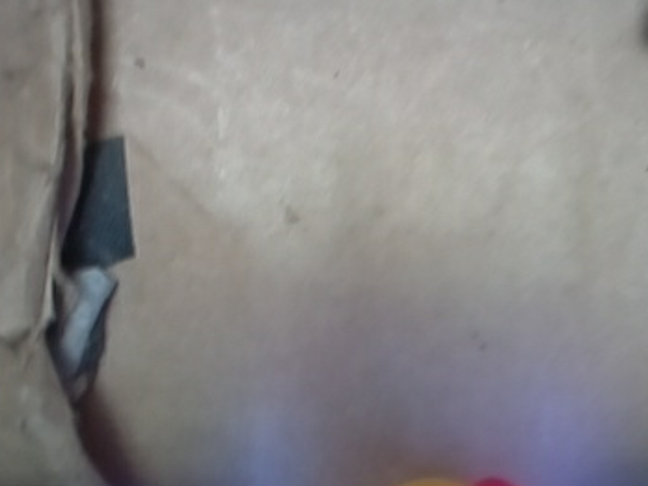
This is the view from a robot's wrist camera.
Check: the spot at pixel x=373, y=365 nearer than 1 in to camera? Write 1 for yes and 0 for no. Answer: 0
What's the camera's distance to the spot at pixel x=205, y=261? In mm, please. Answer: roughly 72 mm
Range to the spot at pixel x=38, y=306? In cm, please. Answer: roughly 7 cm
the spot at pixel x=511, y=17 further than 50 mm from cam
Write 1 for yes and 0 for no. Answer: 1
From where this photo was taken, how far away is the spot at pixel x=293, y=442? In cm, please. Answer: roughly 7 cm
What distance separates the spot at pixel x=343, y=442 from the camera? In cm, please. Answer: roughly 7 cm
